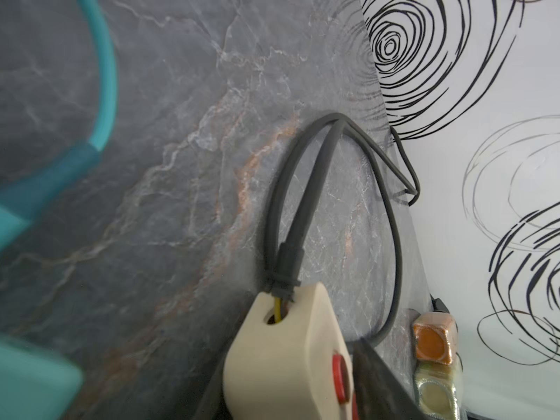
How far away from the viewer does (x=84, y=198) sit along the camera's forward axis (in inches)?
2.82

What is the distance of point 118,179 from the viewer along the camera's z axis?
7.9 centimetres

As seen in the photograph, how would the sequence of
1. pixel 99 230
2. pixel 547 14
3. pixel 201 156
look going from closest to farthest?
pixel 99 230 < pixel 201 156 < pixel 547 14

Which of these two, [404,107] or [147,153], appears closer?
[147,153]

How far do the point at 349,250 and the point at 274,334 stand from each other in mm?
136

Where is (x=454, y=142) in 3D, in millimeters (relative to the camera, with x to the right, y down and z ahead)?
(295, -106, 376)

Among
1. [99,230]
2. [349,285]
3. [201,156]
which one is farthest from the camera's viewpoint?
[349,285]

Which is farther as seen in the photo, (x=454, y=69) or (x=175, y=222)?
(x=454, y=69)

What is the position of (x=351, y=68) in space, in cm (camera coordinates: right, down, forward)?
(8.4, -15.3, 26.8)

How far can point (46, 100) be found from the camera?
6.9 cm

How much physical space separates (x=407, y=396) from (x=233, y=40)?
0.521 feet

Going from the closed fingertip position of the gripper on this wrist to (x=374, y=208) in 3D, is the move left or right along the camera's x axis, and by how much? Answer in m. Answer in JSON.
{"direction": "right", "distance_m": 0.099}

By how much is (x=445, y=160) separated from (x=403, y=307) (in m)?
0.26

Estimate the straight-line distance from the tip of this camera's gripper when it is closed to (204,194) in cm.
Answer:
6.9

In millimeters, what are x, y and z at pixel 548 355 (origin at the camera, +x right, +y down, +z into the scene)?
(503, 255, 397)

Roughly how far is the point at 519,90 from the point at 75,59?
486mm

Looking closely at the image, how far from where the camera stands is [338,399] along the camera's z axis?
0.249 feet

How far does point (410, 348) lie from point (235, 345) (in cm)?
30.2

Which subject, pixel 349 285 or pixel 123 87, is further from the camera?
pixel 349 285

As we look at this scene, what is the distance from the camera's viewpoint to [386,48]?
39.1 centimetres

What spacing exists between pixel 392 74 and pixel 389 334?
1.272 feet

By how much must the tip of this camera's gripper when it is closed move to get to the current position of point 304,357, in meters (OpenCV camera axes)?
(0.000, -0.012, -0.029)

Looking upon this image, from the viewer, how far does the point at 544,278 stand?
363 mm

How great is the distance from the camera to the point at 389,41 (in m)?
0.39

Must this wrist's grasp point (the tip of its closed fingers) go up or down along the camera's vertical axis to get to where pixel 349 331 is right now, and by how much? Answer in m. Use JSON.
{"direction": "down", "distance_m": 0.035}

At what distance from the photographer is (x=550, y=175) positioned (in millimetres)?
321

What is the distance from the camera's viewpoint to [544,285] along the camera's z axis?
14.44 inches
